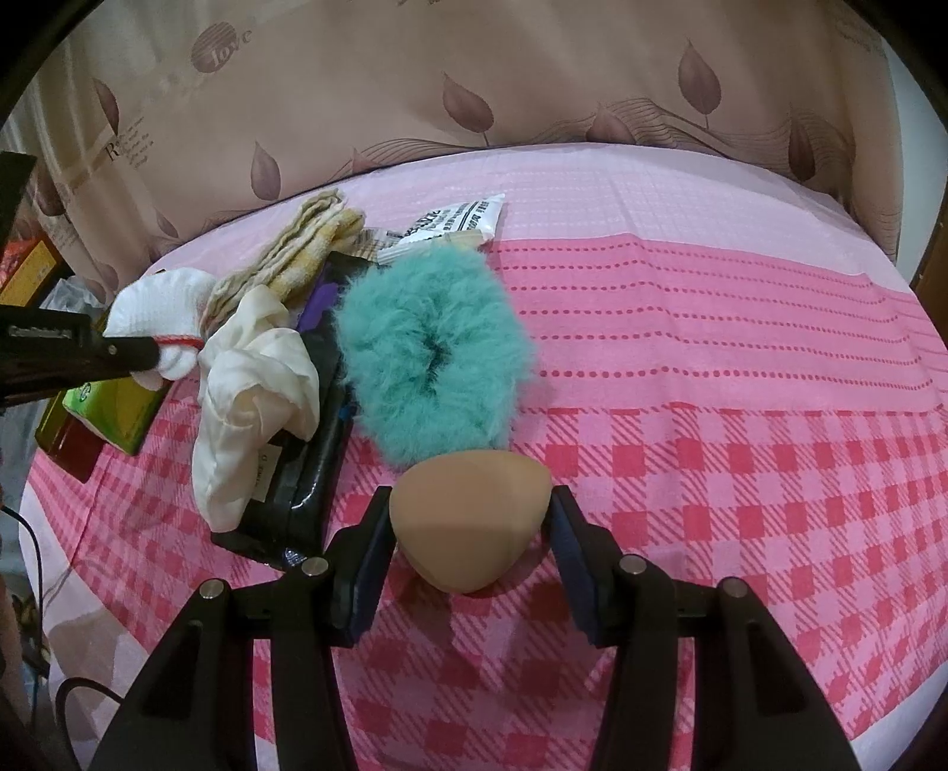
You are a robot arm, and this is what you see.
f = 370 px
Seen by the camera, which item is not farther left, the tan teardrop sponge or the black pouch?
The tan teardrop sponge.
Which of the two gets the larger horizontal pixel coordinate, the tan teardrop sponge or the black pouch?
The tan teardrop sponge.
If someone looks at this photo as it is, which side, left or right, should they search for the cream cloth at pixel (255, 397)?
Left.
